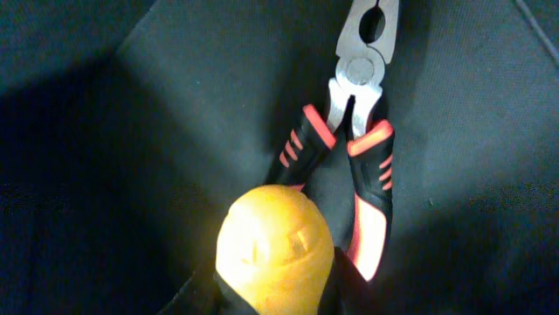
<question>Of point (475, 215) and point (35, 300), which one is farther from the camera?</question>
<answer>point (475, 215)</answer>
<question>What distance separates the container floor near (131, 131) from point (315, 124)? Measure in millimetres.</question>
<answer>88</answer>
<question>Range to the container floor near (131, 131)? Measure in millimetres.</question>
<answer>133</answer>
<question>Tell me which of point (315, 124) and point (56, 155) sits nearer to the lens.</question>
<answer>point (315, 124)</answer>
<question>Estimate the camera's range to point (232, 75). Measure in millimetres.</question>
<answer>118</answer>
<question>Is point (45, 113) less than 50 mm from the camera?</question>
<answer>no</answer>
